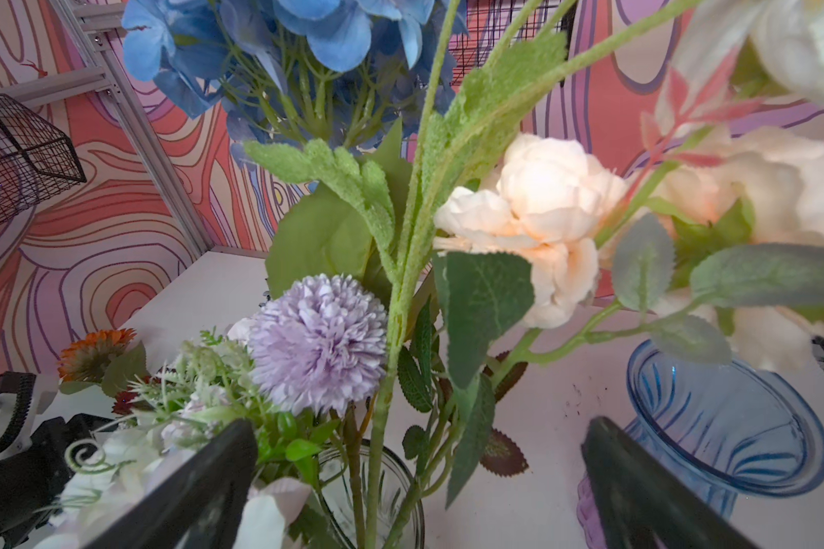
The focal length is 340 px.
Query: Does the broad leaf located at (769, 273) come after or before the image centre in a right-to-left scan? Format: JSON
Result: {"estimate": "before"}
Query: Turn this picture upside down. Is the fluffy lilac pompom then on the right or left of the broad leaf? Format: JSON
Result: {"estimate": "right"}
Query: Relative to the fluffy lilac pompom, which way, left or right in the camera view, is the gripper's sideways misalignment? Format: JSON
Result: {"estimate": "right"}
